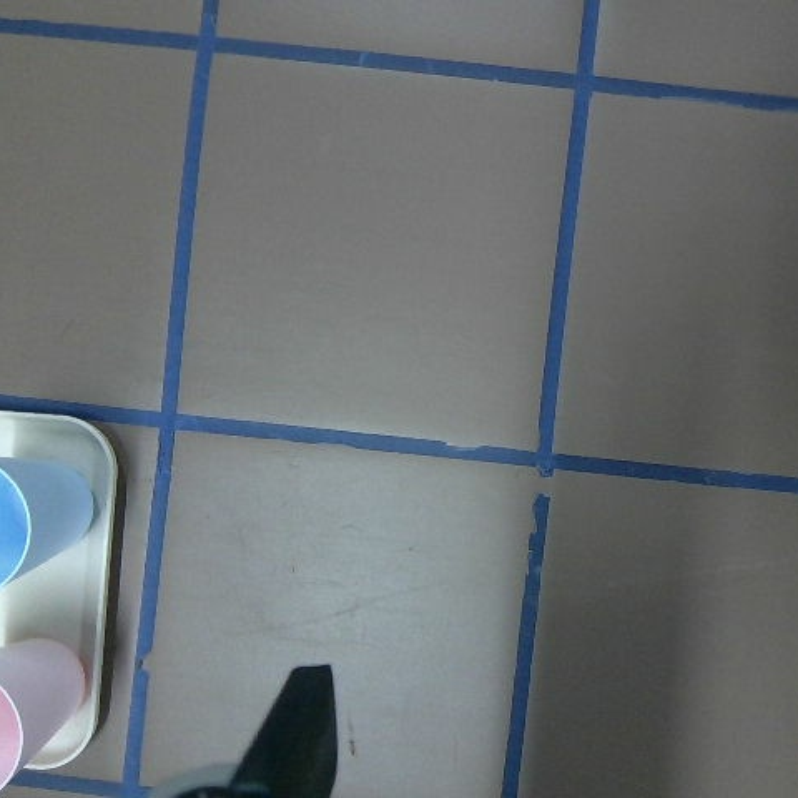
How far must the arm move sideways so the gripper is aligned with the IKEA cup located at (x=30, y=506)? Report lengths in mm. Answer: 267 millimetres to the left
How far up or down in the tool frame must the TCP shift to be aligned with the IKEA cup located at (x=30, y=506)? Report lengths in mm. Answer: 26 millimetres down
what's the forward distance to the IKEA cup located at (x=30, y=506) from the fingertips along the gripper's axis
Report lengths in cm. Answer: 24.4 centimetres
